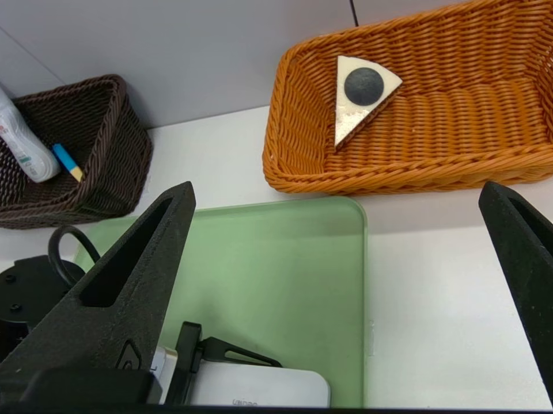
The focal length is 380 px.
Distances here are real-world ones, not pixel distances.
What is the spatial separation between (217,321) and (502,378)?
26.3 cm

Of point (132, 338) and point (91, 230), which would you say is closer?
point (132, 338)

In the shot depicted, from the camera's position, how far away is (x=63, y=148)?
62.9cm

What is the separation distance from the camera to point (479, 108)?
380 mm

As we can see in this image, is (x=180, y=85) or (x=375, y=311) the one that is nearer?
(x=375, y=311)

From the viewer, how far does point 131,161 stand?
51.2cm

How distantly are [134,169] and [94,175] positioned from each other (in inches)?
3.66

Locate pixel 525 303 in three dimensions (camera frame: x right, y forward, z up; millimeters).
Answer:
(58, 83, -23)

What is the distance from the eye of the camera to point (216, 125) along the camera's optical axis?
0.55 meters

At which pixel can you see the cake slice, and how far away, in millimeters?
(360, 95), 379 millimeters

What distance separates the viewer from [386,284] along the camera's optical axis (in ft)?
1.12

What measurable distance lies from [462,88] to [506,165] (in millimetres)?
174

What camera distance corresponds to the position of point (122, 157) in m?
0.49

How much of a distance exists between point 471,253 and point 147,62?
438 millimetres

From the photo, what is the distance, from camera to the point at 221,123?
1.795 feet

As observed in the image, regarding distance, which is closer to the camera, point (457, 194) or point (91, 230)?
point (457, 194)

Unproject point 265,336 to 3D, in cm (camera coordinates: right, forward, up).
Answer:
(-1.0, 36.3, -12.5)

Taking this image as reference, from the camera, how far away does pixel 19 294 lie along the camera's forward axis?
0.26 metres
